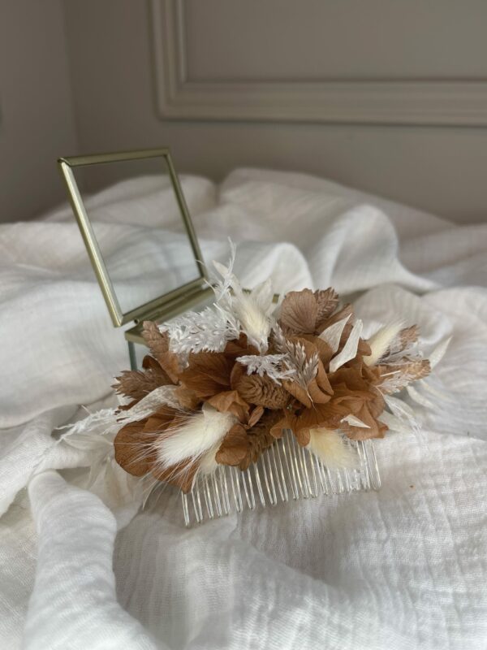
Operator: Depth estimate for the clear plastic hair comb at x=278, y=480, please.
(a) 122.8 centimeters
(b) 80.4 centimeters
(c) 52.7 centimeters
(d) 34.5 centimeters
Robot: (d)
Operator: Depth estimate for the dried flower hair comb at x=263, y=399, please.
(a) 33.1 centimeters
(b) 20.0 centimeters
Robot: (a)
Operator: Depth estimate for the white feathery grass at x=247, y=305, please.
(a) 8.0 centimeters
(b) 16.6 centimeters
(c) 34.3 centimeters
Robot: (c)
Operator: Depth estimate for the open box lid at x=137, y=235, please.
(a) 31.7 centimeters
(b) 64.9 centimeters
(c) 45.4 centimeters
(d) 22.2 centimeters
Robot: (c)
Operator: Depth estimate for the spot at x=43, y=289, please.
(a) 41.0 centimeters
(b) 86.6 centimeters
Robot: (a)
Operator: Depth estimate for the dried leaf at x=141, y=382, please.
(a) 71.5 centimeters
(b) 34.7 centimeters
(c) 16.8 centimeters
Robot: (b)
